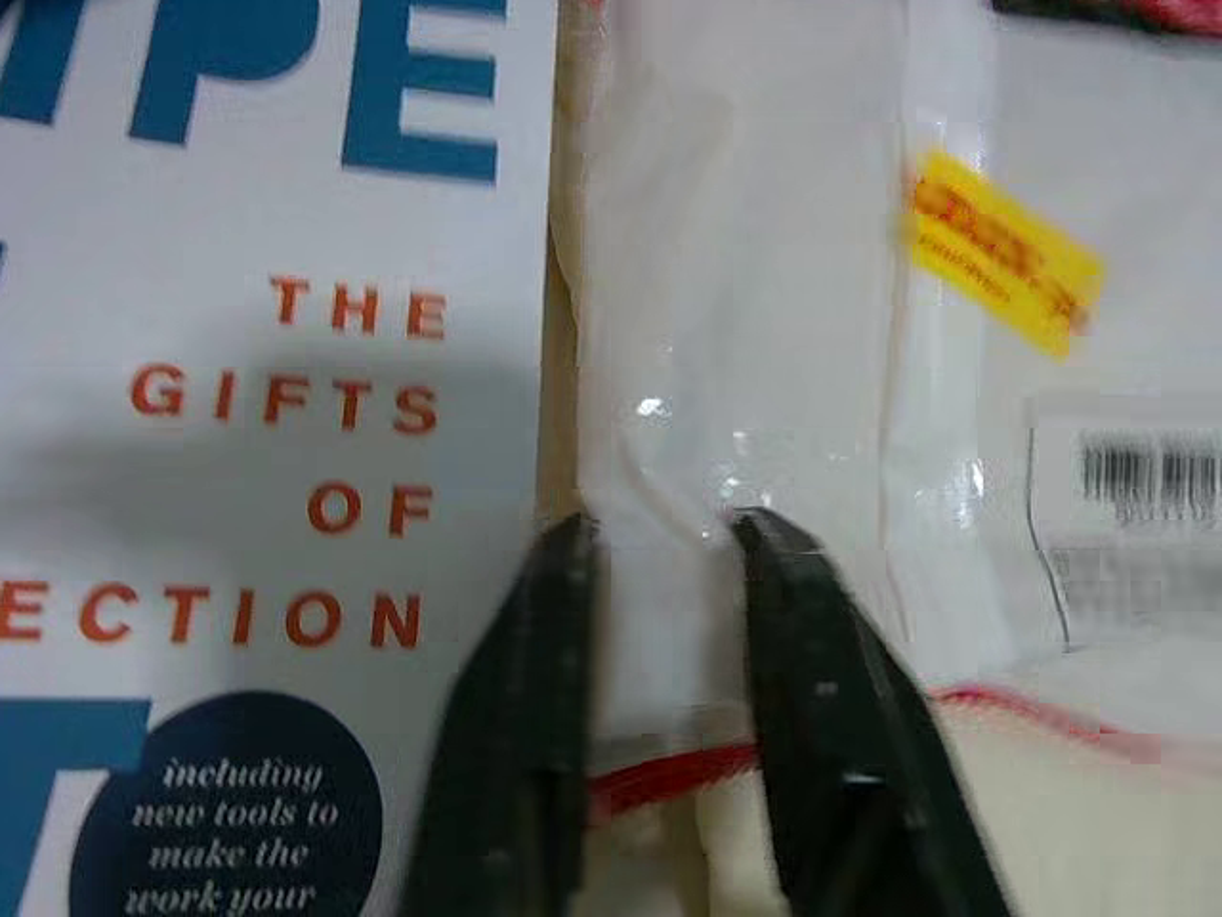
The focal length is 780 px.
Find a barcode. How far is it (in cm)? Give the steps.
Position in the image: (1165, 482)
Opposite edges: (1151, 442), (1151, 520)
Apparent span = 520 − 442 = 78 px
True span ≈ 1.4 cm
Depth = focal length × true span ÷ apparent span = 780 × 1.4 ÷ 78 = 14.0 cm
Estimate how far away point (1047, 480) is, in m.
0.134
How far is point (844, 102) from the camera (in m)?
0.136
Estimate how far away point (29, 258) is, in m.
0.110
